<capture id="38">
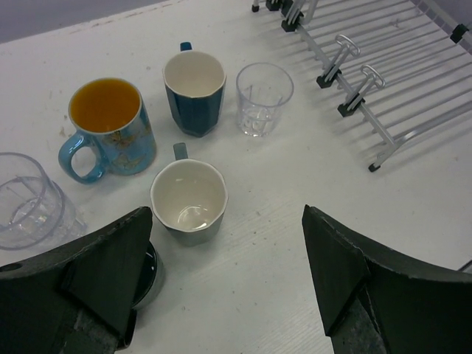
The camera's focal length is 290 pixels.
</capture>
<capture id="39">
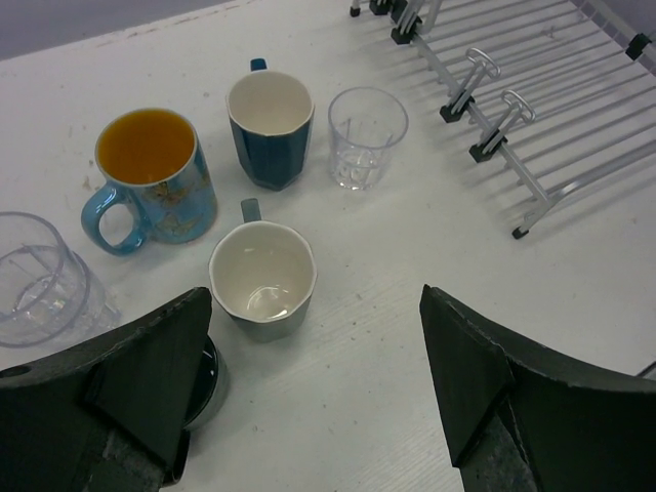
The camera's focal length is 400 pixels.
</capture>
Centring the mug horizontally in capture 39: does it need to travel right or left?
Right
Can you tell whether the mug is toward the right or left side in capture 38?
Left
